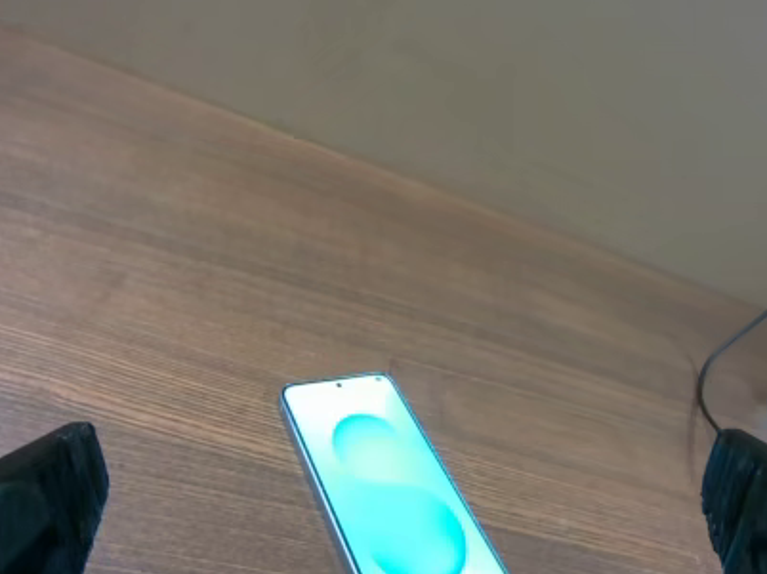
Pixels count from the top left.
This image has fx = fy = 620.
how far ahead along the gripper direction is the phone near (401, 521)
around 127mm
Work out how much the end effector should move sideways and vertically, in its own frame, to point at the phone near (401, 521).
left by 6mm / down by 169mm
